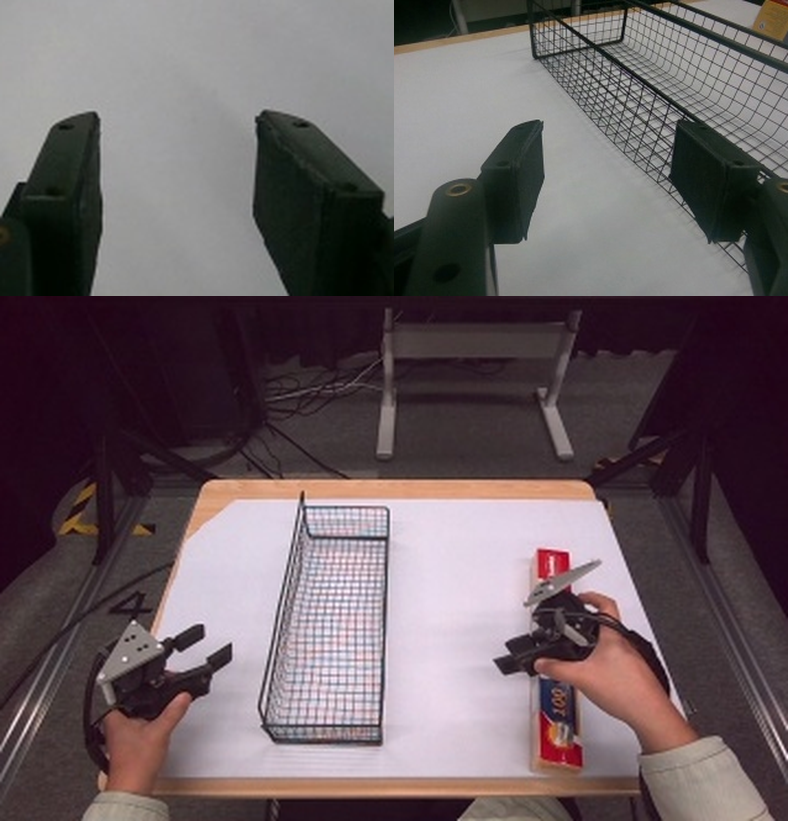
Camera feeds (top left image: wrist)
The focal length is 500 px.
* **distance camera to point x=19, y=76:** 20.6 centimeters
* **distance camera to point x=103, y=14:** 20.8 centimeters
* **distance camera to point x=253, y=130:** 19.2 centimeters
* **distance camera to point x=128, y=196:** 19.1 centimeters
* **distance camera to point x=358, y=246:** 7.6 centimeters
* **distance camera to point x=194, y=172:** 19.0 centimeters
